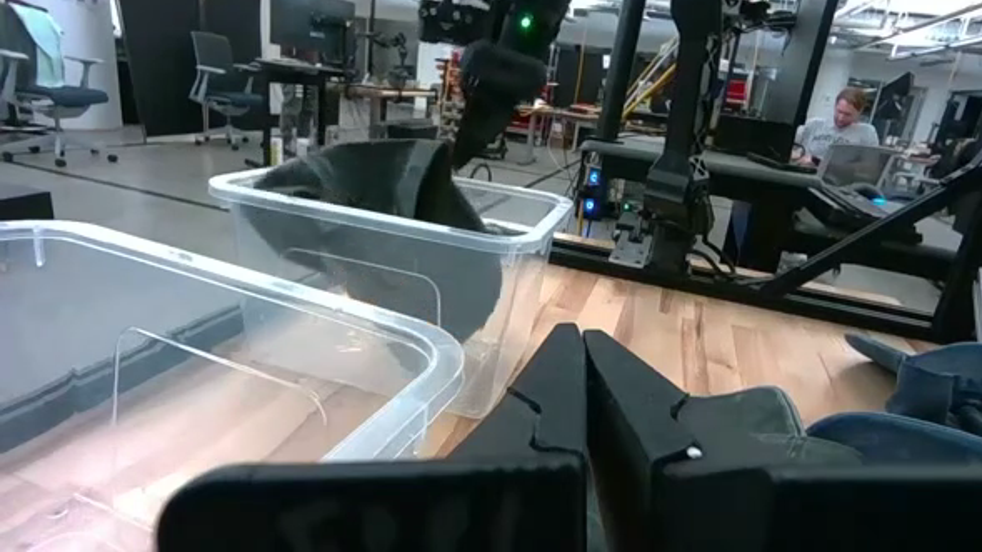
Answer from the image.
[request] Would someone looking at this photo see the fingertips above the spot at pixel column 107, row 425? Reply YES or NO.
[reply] YES
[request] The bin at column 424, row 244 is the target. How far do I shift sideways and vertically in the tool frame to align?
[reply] 9.4 cm left, then 7.0 cm down
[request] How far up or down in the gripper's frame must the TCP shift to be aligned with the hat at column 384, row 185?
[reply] 5.2 cm down
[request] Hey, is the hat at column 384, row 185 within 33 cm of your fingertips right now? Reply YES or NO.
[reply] NO
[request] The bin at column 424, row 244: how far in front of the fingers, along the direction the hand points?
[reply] 27.6 cm
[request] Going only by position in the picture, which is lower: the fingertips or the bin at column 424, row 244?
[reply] the fingertips
